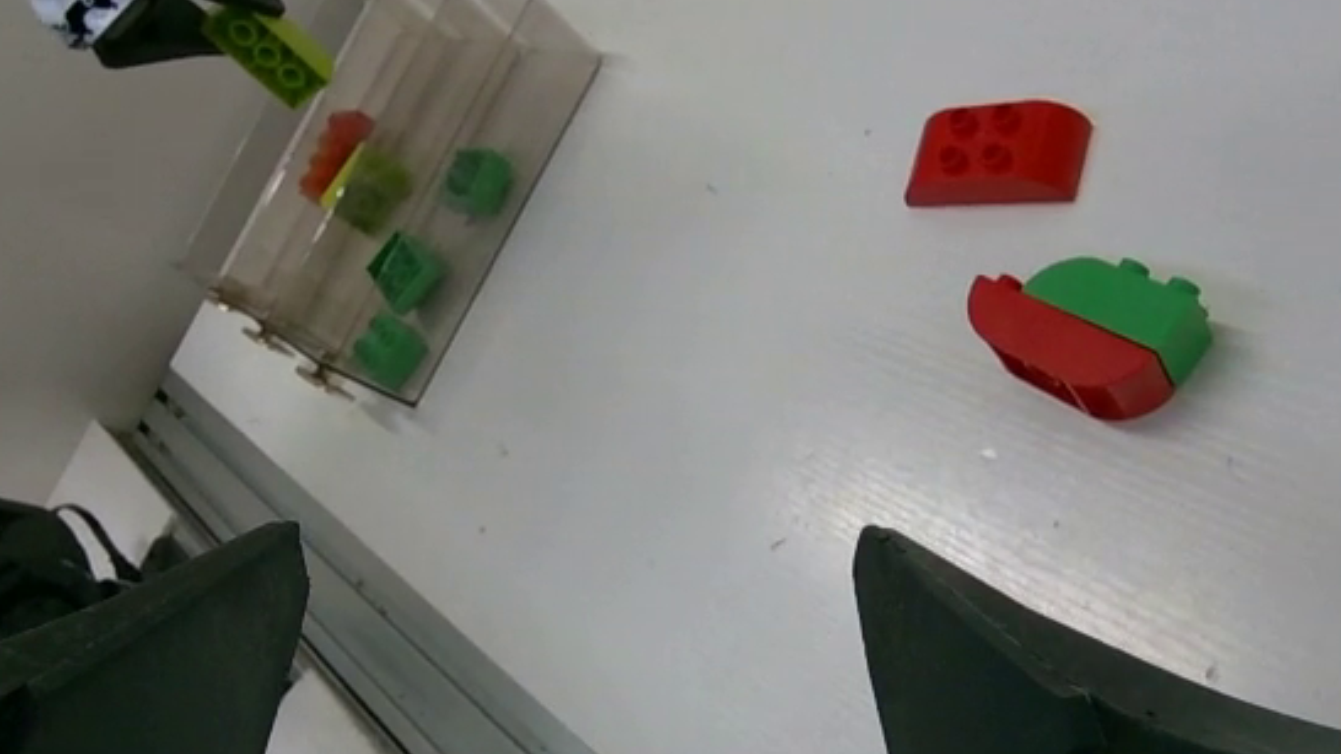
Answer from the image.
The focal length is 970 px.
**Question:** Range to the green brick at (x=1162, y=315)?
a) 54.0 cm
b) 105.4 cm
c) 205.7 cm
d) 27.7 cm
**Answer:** d)

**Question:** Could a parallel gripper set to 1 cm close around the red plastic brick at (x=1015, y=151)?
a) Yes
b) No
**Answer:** b)

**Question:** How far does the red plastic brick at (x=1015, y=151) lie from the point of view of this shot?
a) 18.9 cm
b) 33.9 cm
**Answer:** b)

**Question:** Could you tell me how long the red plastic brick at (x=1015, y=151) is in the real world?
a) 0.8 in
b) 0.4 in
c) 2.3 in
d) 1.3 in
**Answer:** c)

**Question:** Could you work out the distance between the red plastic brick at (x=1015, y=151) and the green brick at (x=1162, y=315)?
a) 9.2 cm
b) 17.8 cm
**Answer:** a)

